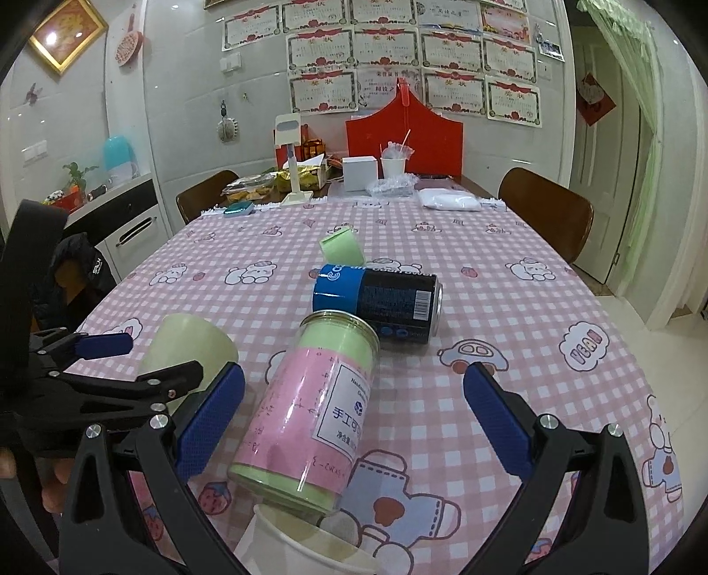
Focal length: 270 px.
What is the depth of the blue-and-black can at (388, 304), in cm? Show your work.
Actual size ≈ 11.2 cm
Edge pixels: (313, 297), (440, 310)
Apparent size = √((440 - 313)² + (310 - 297)²) = 128 px
Depth = focal length × actual size / apparent size = 270 × 11.2 / 128 = 23.6 cm
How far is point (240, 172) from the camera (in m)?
1.121
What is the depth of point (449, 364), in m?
0.233
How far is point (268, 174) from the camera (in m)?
0.798
